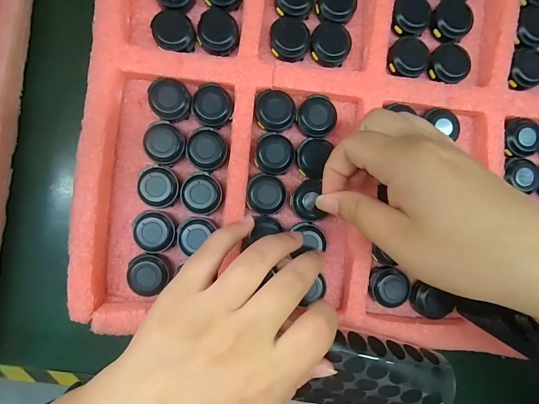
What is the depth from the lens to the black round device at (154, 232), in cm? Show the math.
Opposite edges: (132, 231), (175, 231)
True size parallel to the image plane: about 3.1 cm
Size in the image = 175 - 132 = 43 px
Focal length: about 300 px
Depth = focal length * true size / size in the image = 300 * 3.1 / 43 = 21.6 cm
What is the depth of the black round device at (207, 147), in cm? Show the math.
Opposite edges: (207, 127), (207, 171)
True size parallel to the image plane: about 3.2 cm
Size in the image = 171 - 127 = 44 px
Depth = focal length * true size / size in the image = 300 * 3.2 / 44 = 21.8 cm
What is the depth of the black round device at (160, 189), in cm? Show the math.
Opposite edges: (158, 165), (158, 208)
True size parallel to the image plane: about 3.1 cm
Size in the image = 208 - 165 = 43 px
Depth = focal length * true size / size in the image = 300 * 3.1 / 43 = 21.6 cm
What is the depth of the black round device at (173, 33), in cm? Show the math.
Opposite edges: (151, 30), (194, 30)
True size parallel to the image plane: about 3.2 cm
Size in the image = 194 - 151 = 43 px
Depth = focal length * true size / size in the image = 300 * 3.2 / 43 = 22.3 cm
